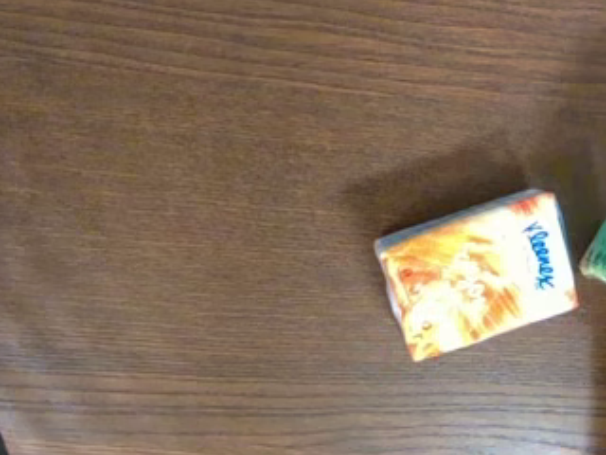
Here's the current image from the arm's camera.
- What's the depth of pixel x=364, y=353 in this frame?
- It's about 0.288 metres away.
- distance from camera to pixel x=33, y=298?
- The camera is 0.286 metres from pixel x=33, y=298.
- the depth at pixel x=504, y=42?
- About 0.264 metres from the camera.
- What's the depth to pixel x=334, y=429?
- Approximately 0.295 metres.
